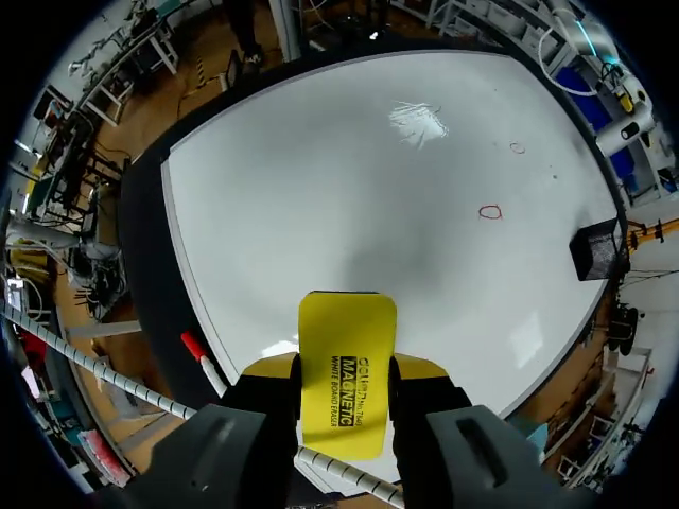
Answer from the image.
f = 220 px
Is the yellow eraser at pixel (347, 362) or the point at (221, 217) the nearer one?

the yellow eraser at pixel (347, 362)

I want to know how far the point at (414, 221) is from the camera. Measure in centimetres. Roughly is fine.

about 22 cm

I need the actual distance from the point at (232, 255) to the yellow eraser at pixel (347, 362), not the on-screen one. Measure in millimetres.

about 184 mm

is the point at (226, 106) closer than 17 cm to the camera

no

